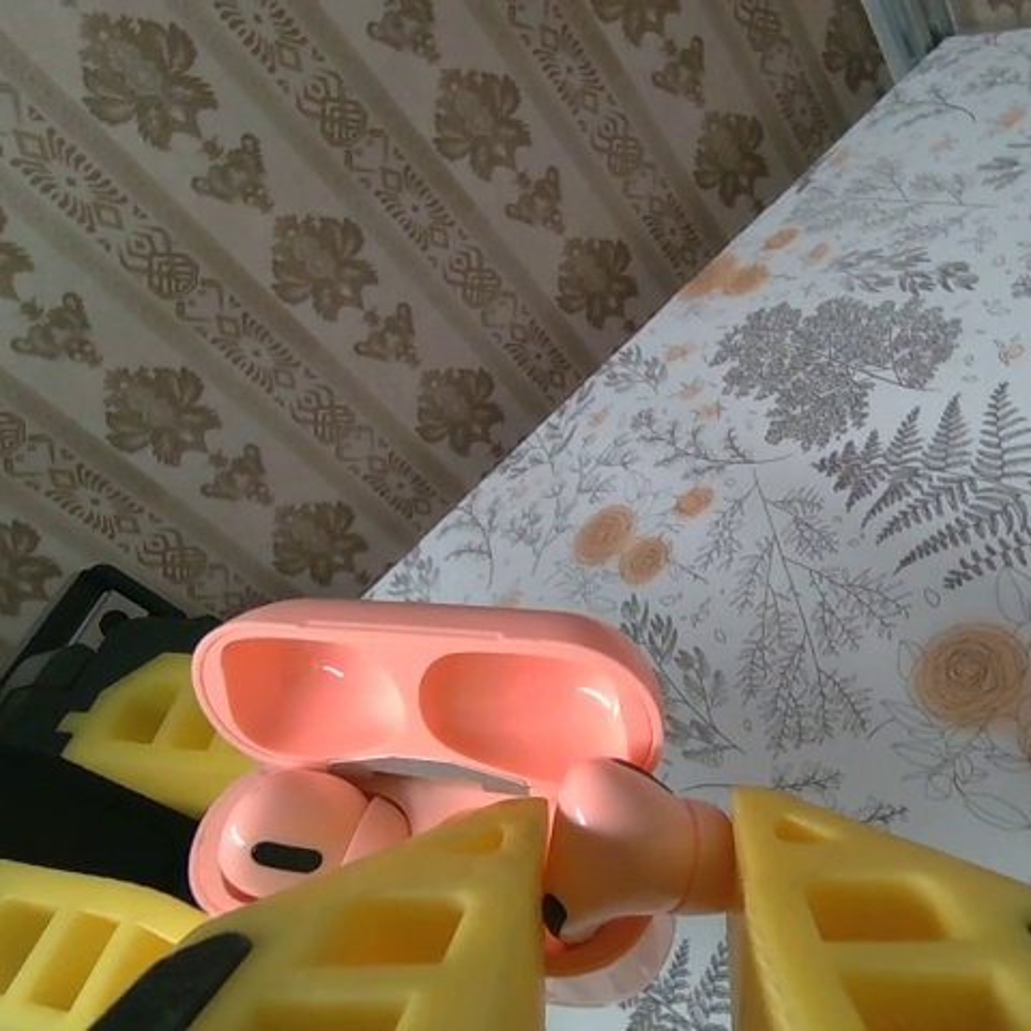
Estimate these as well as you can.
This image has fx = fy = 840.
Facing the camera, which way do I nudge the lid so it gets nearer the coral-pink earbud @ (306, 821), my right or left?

Right.

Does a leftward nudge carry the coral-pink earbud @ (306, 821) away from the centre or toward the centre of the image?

Away from the centre.

